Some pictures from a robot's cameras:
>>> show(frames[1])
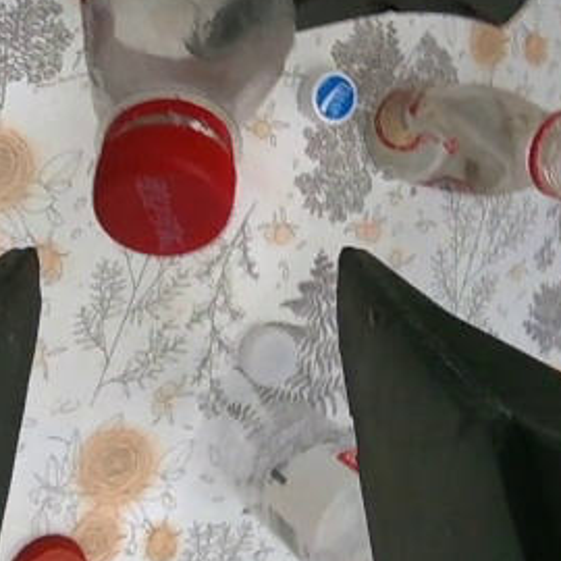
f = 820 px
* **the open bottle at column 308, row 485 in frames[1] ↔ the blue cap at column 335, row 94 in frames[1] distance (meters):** 0.202
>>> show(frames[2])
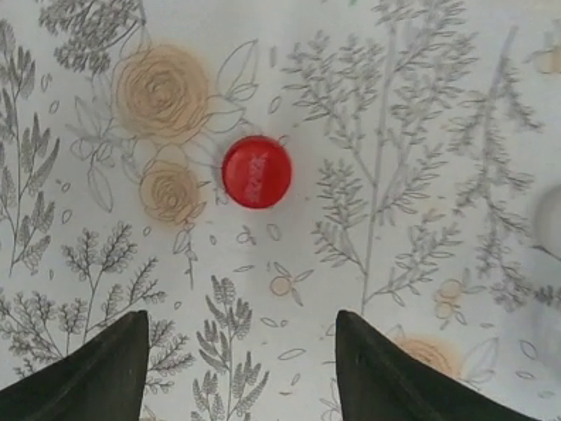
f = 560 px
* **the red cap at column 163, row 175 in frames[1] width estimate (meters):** 0.029
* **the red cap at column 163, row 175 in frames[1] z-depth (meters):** 0.161
